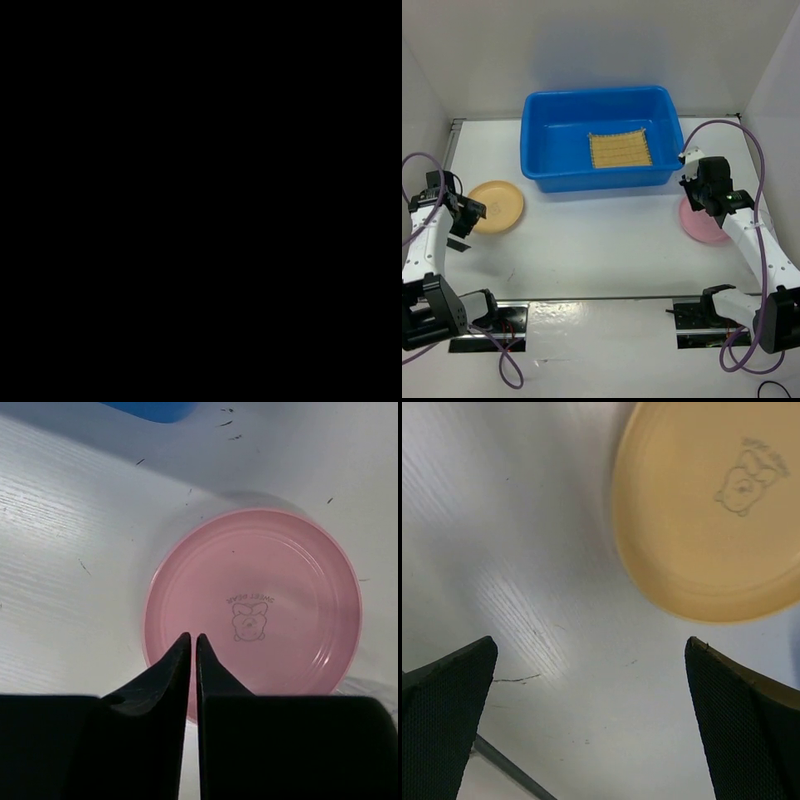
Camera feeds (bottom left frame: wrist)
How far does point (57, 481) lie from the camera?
0.828ft

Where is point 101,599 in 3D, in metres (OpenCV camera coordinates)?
(-0.081, -0.002, 0.272)

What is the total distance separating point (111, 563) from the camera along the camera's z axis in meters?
0.27

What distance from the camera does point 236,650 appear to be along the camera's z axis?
11.81 inches

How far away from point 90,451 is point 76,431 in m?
0.02

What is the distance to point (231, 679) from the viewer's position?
3.67 inches

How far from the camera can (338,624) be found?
1.007ft

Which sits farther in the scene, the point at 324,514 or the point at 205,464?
the point at 324,514

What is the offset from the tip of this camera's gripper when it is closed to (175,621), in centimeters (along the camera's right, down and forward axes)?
(-1.8, 0.0, 13.6)

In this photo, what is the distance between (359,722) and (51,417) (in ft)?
0.95

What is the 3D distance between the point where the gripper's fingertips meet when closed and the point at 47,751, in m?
0.12

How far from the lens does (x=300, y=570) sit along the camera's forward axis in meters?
0.30

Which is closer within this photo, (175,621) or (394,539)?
(175,621)

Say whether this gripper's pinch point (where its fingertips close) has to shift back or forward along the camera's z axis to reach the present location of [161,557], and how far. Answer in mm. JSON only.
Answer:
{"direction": "forward", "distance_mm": 127}

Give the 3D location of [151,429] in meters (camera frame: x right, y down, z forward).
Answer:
(-0.038, -0.138, 0.260)

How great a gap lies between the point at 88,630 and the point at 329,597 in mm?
220

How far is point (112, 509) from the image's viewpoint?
10.37 inches

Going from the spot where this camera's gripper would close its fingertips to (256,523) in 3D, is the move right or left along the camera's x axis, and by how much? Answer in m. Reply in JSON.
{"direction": "right", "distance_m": 0.051}

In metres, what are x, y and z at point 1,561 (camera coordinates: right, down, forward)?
(-0.153, -0.031, 0.253)

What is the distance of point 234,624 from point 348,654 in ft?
0.37

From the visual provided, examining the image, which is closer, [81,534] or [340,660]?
[81,534]

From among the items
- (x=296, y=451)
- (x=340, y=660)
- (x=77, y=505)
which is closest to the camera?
(x=77, y=505)

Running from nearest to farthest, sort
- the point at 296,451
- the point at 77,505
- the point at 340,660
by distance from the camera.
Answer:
the point at 77,505
the point at 296,451
the point at 340,660

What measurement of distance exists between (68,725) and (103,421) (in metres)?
0.27

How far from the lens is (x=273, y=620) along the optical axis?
303mm

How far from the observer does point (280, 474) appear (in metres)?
0.28

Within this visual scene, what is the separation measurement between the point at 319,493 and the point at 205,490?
0.11 metres
